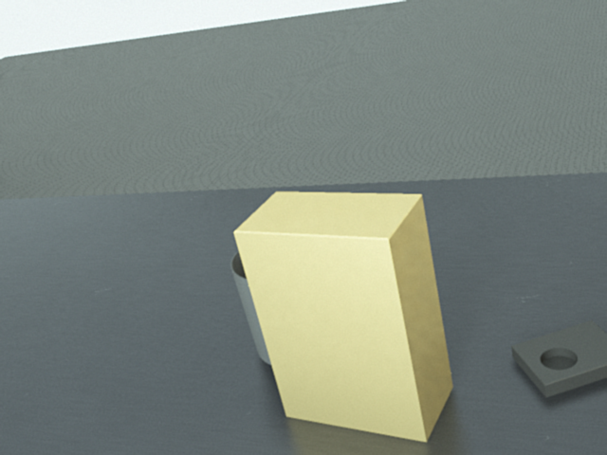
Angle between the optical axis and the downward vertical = 64°
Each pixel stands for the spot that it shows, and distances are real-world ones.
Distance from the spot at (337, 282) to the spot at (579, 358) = 19 cm
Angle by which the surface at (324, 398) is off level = 90°
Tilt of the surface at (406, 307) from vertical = 1°
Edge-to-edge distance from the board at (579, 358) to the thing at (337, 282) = 5 cm
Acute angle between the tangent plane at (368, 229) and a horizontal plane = 0°
